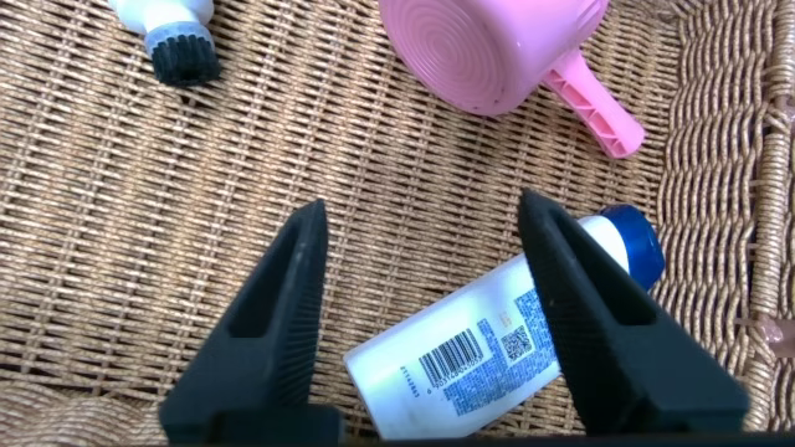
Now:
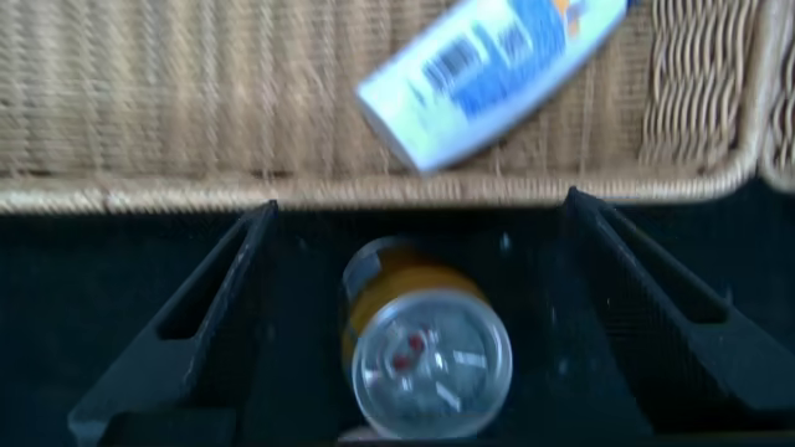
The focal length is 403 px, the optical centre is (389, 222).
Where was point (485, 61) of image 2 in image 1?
[486, 359]
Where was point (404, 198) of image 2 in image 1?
out of view
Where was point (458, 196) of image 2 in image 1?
out of view
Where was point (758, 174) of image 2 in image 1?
out of view
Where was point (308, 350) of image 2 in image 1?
out of view
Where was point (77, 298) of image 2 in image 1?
out of view
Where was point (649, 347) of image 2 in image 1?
on the gripper
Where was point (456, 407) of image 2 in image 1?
out of view
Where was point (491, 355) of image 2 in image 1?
out of view
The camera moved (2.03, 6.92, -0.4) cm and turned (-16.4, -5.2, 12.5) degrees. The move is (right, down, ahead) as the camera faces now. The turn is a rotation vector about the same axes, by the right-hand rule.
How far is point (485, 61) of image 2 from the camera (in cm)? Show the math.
Same point in image 1: (486, 359)
Lens distortion: small
With the camera's turn undone = (486, 359) rotated by (16.4, 5.2, -12.5) degrees = (535, 214)
Parallax in y = 214 - 61 = 153 px
Pixels from centre = 214 - 222 = -8 px
Depth = (focal length × move down - pixels from centre × move ahead) / parallax = (403 × 6.92 - (-8) × (-0.4)) / 153 = (2788.76 - 3.2) / 153 = 2785.56 / 153 = 18.2 cm
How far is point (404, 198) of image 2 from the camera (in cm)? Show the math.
Same point in image 1: out of view, so can't triangulate
Estimated depth ≈ 15.7 cm
